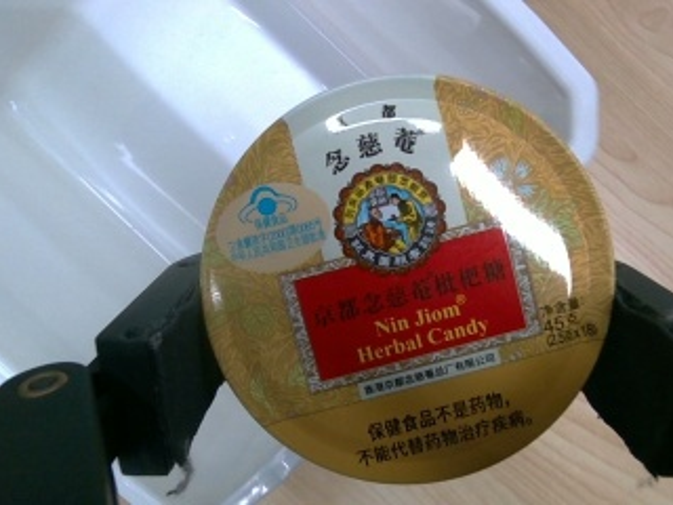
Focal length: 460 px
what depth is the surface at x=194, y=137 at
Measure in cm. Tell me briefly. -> The estimated depth of the surface at x=194, y=137 from the camera is 25.2 centimetres.
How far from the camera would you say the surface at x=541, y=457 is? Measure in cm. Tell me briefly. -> The surface at x=541, y=457 has a depth from the camera of 25.5 centimetres.
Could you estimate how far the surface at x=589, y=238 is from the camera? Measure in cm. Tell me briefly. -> The surface at x=589, y=238 lies at roughly 6.9 centimetres from the camera.
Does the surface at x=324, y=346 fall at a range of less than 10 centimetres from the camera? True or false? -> True
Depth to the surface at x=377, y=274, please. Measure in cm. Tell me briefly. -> From where the picture was taken, the surface at x=377, y=274 is about 7.0 centimetres away.
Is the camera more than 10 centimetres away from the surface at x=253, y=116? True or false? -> True
